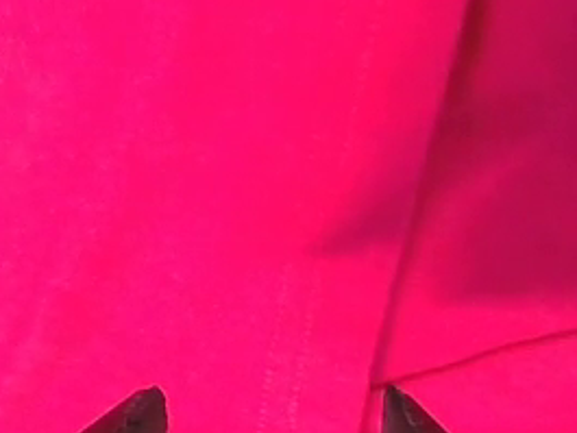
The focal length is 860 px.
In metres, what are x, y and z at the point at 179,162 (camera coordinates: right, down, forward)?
(-0.021, -0.010, 0.171)

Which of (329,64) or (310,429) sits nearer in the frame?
(329,64)

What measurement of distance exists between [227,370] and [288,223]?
40mm

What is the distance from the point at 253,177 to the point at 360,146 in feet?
0.074

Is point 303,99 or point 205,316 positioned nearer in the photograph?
point 303,99

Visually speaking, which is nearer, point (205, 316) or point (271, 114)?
point (271, 114)

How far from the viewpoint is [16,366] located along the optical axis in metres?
0.202

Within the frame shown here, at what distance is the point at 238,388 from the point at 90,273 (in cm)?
4.1

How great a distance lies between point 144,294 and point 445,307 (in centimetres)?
6.5

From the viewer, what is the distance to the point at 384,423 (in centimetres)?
14.0

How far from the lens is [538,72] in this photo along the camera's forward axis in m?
0.146

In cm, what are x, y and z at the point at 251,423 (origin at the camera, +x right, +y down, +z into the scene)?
(-0.8, 4.7, 19.1)

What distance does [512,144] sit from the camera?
15.3cm

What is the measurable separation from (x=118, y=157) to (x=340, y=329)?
5.8cm

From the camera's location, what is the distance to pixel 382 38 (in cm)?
15.0

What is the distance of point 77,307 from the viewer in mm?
191

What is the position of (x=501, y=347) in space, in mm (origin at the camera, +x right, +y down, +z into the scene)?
(44, 27, 172)

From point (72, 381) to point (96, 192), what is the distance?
0.048 meters

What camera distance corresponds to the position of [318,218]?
167 millimetres

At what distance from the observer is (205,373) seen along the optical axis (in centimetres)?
19.0

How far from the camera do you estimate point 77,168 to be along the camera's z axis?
17.9cm
